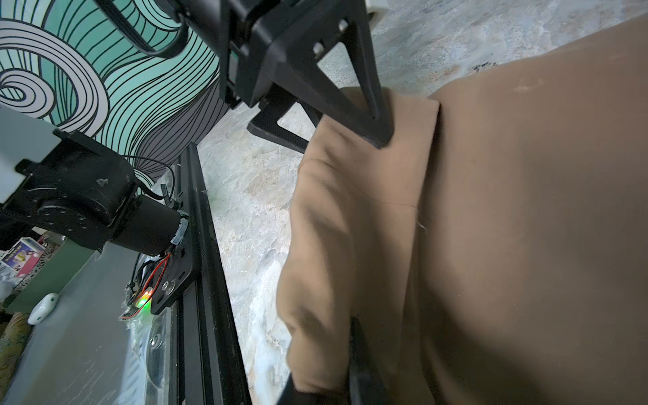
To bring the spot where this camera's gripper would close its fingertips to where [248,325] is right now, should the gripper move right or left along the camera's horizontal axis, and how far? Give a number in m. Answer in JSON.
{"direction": "left", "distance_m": 0.062}

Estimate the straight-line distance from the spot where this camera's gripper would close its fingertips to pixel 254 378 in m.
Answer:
0.096

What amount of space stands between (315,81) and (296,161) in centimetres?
13.5

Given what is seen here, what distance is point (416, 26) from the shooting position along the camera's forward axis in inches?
10.11

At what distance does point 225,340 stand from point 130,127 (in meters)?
0.527

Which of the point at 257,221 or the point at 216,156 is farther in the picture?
the point at 216,156

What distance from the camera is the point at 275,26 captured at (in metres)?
0.107

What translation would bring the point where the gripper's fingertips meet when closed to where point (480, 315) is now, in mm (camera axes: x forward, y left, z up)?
(4, -66, 4)

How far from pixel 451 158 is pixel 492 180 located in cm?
2.6

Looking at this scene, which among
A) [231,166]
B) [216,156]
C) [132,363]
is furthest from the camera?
[216,156]

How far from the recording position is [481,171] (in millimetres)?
121

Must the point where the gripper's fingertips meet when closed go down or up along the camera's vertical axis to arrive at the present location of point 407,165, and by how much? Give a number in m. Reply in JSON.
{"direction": "up", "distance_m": 0.070}

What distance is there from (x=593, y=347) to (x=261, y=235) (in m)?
0.213

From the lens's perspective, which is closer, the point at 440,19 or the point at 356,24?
the point at 356,24

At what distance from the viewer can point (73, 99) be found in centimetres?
43.1

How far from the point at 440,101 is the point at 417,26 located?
0.508 ft

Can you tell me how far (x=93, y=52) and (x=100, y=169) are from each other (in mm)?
332

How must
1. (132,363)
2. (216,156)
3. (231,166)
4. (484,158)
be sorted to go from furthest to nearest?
(216,156), (231,166), (132,363), (484,158)

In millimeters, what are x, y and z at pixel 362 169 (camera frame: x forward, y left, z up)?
(132, -20, 17)

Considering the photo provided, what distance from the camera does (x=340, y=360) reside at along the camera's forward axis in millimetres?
66

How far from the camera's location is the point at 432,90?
0.195 metres

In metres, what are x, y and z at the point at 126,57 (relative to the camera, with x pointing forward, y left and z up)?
(0.436, 0.387, 0.258)

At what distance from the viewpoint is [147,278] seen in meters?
0.280

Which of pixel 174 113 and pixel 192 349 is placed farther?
pixel 174 113

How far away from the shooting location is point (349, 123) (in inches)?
5.20

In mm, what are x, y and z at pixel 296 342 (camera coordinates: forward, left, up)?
(66, 9, -39)

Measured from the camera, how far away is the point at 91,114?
1.494ft
